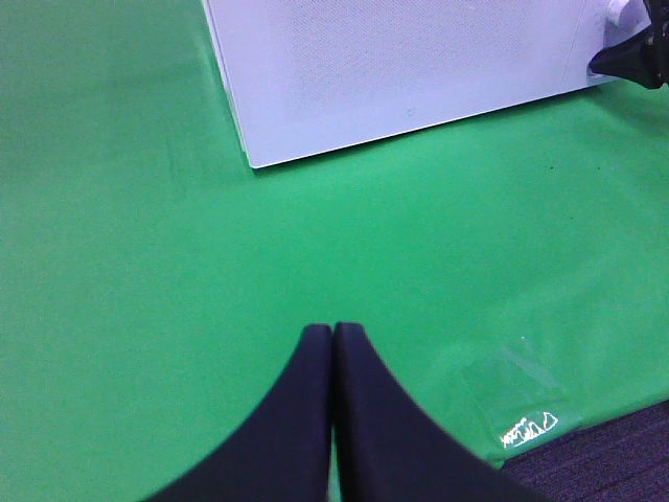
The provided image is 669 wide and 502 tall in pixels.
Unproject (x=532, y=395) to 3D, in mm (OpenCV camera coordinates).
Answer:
(137, 115, 356)

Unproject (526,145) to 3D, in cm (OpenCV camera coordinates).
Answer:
(19.6, -8.3, 52.4)

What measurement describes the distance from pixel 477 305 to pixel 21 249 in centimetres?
41.2

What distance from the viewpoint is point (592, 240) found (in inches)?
17.38

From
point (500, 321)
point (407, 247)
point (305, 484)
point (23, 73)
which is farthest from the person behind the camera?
point (23, 73)

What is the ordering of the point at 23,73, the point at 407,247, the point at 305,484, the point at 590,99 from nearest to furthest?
the point at 305,484 → the point at 407,247 → the point at 590,99 → the point at 23,73

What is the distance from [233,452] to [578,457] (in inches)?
13.13

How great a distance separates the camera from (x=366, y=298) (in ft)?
1.371

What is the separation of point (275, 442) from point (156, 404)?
0.338 metres

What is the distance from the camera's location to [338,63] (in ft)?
1.490

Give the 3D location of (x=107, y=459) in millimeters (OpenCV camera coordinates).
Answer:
(-151, 155, 350)

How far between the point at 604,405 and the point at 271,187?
13.15 inches

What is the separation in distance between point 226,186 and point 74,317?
180 mm

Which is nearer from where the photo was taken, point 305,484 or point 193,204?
point 305,484

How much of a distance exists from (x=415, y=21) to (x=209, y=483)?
0.448 meters

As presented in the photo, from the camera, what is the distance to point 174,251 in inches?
18.43

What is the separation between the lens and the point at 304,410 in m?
0.081

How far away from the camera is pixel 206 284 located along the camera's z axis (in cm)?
44.0

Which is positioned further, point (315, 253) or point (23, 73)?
point (23, 73)

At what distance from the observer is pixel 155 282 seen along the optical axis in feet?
1.465

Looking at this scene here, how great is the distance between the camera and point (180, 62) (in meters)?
0.682

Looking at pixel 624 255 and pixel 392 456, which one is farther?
pixel 624 255

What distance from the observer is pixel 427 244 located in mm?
451
